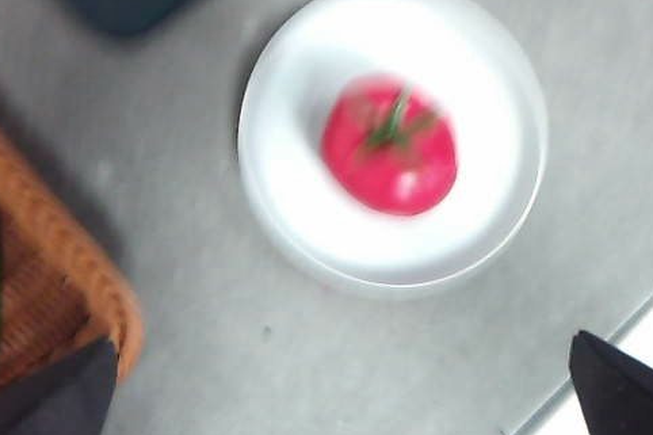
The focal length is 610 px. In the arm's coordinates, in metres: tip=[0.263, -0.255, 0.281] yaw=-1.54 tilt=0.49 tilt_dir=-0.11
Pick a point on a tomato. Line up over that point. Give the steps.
Tomato: at (388, 149)
Where the gripper would land: (317, 306)
Gap right in the picture: about 0.038 m
Gap up in the picture: about 0.087 m
Picture right, in the arm's axes = (cos(yaw), sin(yaw)) = (cos(-1.54), sin(-1.54)) = (0.031, -1.000)
Picture up, in the arm's axes = (-sin(yaw), cos(yaw)) = (1.000, 0.031)
Move = gap right * picture right + gap up * picture up = 0.038 * (0.031, -1.000) + 0.087 * (1.000, 0.031) = (0.088, -0.035) m
Goal = tip + move = (0.263, -0.255) + (0.088, -0.035) = (0.351, -0.290) m
Length of the move = sqrt(0.088^2 + (-0.035)^2) = 0.095 m
Lined up to begin with (within 0.02 m)? 0.095 >= 0.02, so no
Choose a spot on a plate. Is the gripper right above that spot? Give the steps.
Plate: at (419, 33)
Where the gripper would land: (317, 306)
Gap right in the picture: about 0.063 m
Gap up in the picture: about 0.170 m
Picture right, in the arm's axes = (cos(yaw), sin(yaw)) = (cos(-1.54), sin(-1.54)) = (0.031, -1.000)
Picture up, in the arm's axes = (-sin(yaw), cos(yaw)) = (1.000, 0.031)
Move = gap right * picture right + gap up * picture up = 0.063 * (0.031, -1.000) + 0.170 * (1.000, 0.031) = (0.172, -0.058) m
Goal = tip + move = (0.263, -0.255) + (0.172, -0.058) = (0.435, -0.313) m
Length of the move = sqrt(0.172^2 + (-0.058)^2) = 0.182 m
Lined up (within 0.02 m)? 0.182 >= 0.02, so no
